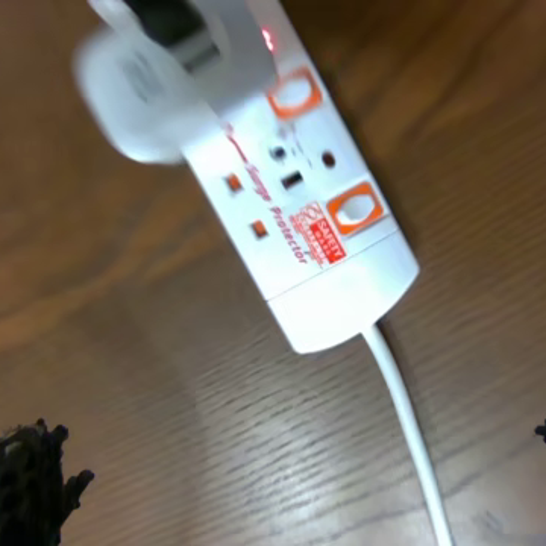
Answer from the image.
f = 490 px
- gripper move toward the white adapter near (x=207, y=96): 1.1 inches to the left, 2.2 inches up and 4.3 inches forward
